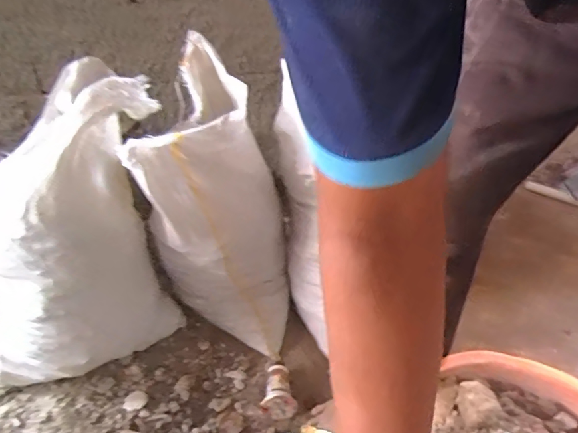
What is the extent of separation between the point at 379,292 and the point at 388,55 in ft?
0.479

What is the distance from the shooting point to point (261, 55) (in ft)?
3.672

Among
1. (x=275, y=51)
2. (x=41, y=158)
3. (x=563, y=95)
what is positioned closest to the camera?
(x=563, y=95)

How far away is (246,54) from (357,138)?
0.945 meters

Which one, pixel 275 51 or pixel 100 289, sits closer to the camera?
pixel 100 289

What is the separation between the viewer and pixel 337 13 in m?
0.217

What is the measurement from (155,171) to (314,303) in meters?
0.426

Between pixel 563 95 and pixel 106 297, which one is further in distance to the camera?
pixel 106 297

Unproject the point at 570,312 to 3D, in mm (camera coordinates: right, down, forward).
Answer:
(630, 216, 1032)

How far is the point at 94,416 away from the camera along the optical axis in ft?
2.447

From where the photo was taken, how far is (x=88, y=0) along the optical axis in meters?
0.974

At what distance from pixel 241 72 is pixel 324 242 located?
0.927 meters

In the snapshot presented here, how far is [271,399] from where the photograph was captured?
31.80 inches

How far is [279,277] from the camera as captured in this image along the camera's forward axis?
3.106 feet

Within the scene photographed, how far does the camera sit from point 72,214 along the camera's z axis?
643 millimetres

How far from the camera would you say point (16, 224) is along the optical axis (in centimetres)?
63.9

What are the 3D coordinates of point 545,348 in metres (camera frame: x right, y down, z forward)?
(0.535, 0.277, 0.959)

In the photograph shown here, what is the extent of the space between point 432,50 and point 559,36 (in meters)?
0.315

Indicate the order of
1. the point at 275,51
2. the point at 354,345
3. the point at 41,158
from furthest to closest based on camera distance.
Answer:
the point at 275,51
the point at 41,158
the point at 354,345

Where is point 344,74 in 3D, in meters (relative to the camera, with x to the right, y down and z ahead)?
(0.029, -0.075, 0.232)

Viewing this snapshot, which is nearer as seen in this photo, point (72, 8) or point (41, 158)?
point (41, 158)

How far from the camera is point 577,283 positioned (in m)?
1.096

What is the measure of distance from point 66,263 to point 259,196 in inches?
13.40
